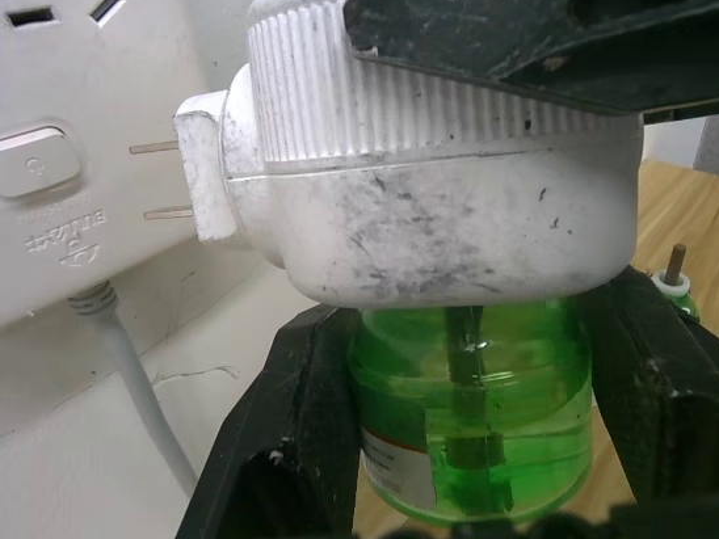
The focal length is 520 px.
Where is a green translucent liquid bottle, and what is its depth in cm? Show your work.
Position in the image: (474, 396)
Opposite edges: (361, 419), (589, 408)
Span in pixels = sqrt((589 - 361)**2 + (419 - 408)**2) = 228 px
Actual span ~ 3.7 cm
Depth = focal length * actual span / span in pixels = 520 * 3.7 / 228 = 8.4 cm
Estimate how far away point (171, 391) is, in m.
0.187
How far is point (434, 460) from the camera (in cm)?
8.2
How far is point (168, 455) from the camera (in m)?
0.197
